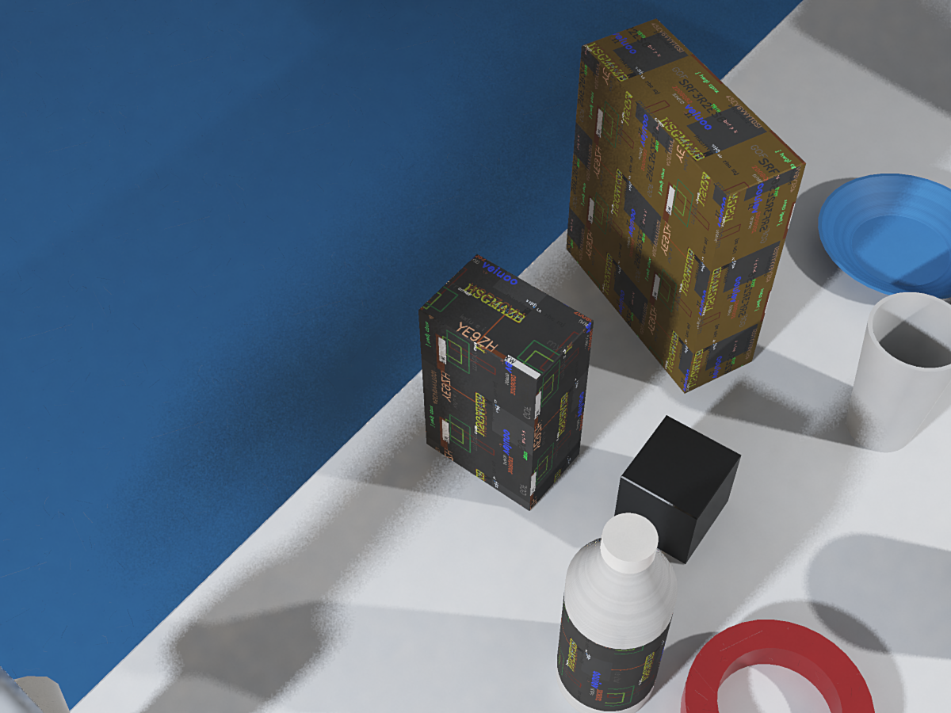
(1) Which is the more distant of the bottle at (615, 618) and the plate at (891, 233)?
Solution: plate
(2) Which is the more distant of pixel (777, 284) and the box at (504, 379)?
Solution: pixel (777, 284)
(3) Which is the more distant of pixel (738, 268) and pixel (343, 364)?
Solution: pixel (343, 364)
